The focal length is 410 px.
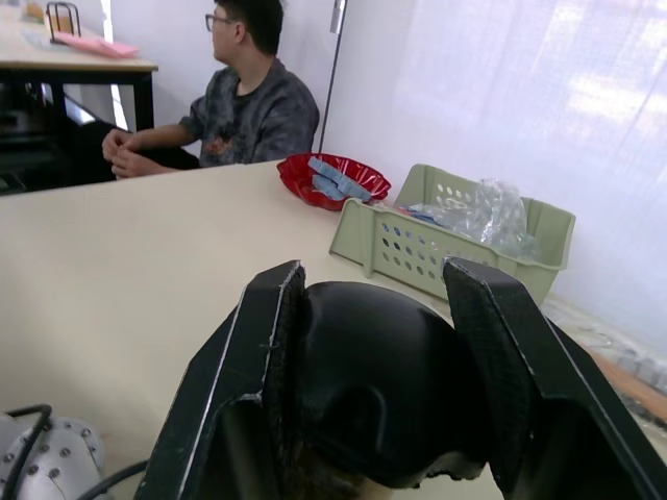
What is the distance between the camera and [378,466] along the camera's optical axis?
62 mm

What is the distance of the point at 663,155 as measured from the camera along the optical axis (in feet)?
1.937

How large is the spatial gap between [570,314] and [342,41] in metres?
0.758

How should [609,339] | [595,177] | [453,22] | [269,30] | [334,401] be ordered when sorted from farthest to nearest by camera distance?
[269,30]
[453,22]
[595,177]
[609,339]
[334,401]

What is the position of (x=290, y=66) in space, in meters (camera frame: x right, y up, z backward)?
(-0.125, 0.537, -1.209)

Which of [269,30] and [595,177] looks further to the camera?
[269,30]

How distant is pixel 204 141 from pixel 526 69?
98.6cm

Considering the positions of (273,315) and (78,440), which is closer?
(273,315)

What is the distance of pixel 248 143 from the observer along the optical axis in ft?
3.853

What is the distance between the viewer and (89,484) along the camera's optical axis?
0.825 feet

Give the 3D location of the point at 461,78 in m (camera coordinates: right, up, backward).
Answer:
(0.248, 0.324, -0.781)

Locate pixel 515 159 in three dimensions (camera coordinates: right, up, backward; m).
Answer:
(0.331, 0.158, -0.736)

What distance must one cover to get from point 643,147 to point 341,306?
0.719 m

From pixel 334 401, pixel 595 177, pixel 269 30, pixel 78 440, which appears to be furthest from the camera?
pixel 269 30

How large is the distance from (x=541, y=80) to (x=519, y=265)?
384 mm

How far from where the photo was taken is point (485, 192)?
0.651 metres

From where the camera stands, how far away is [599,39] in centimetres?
62.2

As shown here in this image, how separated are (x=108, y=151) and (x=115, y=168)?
0.260ft

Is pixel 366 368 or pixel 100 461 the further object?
pixel 100 461

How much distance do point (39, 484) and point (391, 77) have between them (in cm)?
87.5

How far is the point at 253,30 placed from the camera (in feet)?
3.678

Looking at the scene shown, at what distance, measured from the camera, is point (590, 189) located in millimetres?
659

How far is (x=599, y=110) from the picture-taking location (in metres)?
0.636
